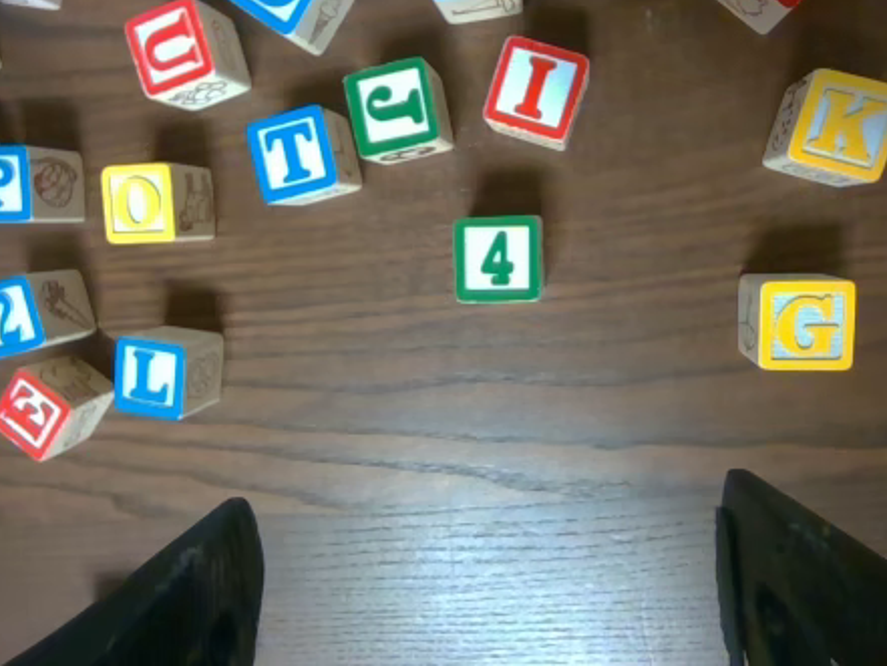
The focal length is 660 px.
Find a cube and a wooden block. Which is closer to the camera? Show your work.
Cube: at (184, 41), depth ≈ 24.0 cm
Wooden block: at (795, 306), depth ≈ 21.6 cm
Compare the depths: 21.6 < 24.0
Closer to the camera: wooden block
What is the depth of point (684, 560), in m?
0.263
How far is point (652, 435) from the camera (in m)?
0.259
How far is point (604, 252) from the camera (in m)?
0.254
